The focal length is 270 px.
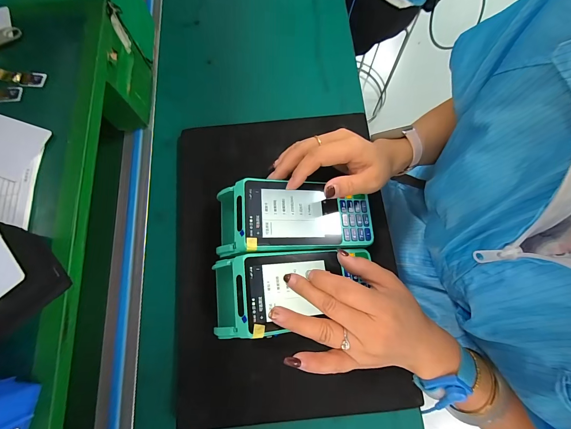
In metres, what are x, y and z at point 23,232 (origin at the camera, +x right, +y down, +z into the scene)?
(-0.203, 0.014, 0.212)

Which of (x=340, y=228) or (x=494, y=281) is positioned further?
(x=340, y=228)

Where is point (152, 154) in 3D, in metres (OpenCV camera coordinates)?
(-0.176, -0.079, 0.362)

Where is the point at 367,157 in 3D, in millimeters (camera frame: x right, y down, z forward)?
(80, -55, 263)

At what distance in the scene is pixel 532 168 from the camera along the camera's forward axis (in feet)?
0.715

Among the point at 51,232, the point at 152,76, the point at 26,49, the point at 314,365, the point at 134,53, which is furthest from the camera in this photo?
the point at 152,76

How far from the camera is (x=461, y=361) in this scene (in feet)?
0.807

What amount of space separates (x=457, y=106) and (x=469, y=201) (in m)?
0.134

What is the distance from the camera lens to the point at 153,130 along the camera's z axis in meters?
0.375

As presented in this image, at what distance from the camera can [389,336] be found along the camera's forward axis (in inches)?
8.38

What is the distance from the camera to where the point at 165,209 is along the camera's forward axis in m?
0.349

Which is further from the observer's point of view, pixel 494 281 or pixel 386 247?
pixel 386 247

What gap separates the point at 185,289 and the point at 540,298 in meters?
0.336

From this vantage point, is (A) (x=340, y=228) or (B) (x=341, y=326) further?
(A) (x=340, y=228)

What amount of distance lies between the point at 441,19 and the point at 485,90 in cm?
110.6

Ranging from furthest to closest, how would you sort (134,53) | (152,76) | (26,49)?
(152,76) > (134,53) > (26,49)

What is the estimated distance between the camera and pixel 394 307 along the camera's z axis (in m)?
0.220

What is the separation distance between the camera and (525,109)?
0.226 m

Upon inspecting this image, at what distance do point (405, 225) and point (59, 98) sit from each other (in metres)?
0.437

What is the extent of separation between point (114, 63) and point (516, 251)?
16.74 inches

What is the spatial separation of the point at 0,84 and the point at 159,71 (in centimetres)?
17.8

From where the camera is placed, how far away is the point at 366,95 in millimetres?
1341

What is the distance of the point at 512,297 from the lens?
20.6cm
